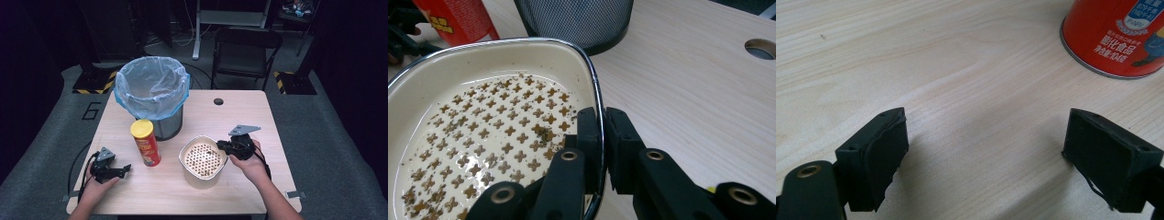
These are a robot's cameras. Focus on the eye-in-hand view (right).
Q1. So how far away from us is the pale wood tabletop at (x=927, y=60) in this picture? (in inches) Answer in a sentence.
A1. The distance from the camera to the pale wood tabletop at (x=927, y=60) is 5.1 inches.

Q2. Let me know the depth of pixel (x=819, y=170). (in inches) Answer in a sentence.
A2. Seen from the camera, pixel (x=819, y=170) lies at a depth of 2.2 inches.

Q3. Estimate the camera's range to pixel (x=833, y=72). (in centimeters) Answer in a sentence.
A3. Pixel (x=833, y=72) appears at a camera distance of 12.5 centimeters.

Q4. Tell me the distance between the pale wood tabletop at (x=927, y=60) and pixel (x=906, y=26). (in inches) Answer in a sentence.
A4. A straight line from the pale wood tabletop at (x=927, y=60) to pixel (x=906, y=26) would be 1.5 inches long.

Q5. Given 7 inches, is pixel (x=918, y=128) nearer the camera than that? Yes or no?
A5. yes

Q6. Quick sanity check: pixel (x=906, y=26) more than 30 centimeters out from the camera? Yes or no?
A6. no

